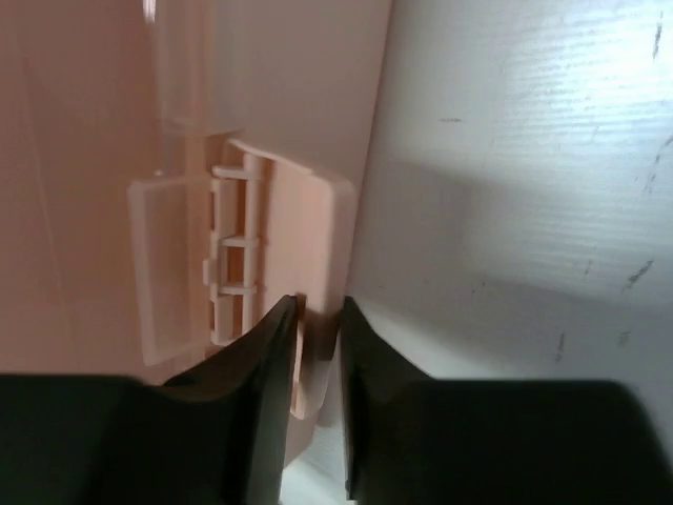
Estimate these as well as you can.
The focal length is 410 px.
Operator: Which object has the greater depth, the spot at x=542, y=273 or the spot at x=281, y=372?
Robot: spot at x=542, y=273
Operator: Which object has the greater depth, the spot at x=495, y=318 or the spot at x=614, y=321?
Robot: spot at x=495, y=318
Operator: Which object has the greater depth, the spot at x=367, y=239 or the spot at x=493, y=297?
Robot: spot at x=367, y=239
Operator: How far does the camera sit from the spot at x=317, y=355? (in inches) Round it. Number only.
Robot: 5
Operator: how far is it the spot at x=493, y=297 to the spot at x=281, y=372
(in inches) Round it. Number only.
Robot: 5
